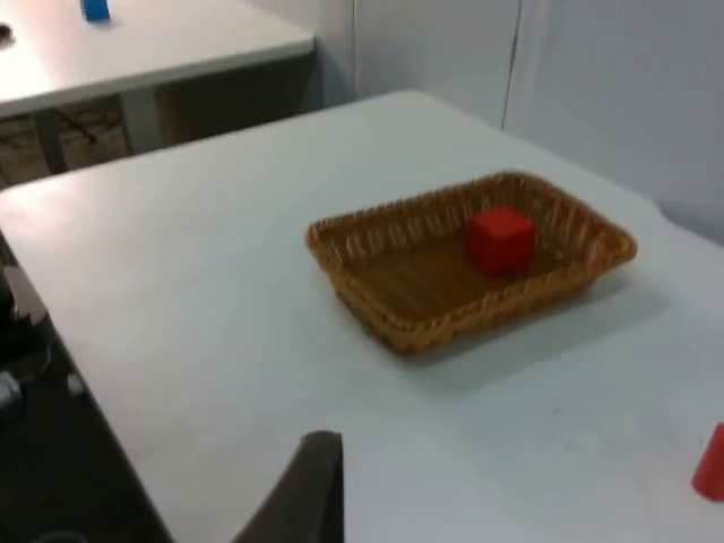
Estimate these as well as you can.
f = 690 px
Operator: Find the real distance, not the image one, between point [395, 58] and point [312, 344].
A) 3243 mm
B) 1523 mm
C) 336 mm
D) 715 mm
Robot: D) 715 mm
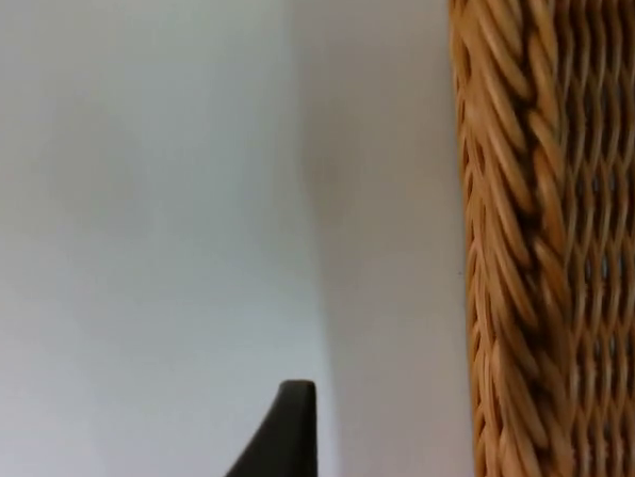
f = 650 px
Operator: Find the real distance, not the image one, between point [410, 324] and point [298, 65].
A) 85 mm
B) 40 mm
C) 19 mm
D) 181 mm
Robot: A) 85 mm
